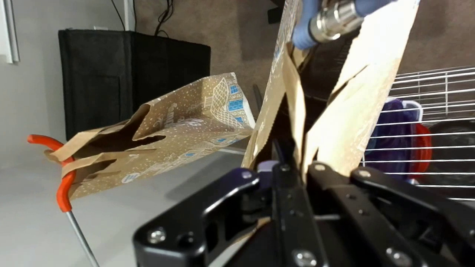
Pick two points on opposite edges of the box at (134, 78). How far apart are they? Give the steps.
Real span ≈ 86.2 cm
Edges: (62, 84), (209, 73)
Span in pixels = √((209 − 62)² + (84 − 73)²) = 147 px
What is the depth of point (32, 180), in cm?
129.9
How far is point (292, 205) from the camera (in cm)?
9.7
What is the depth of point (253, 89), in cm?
179.1
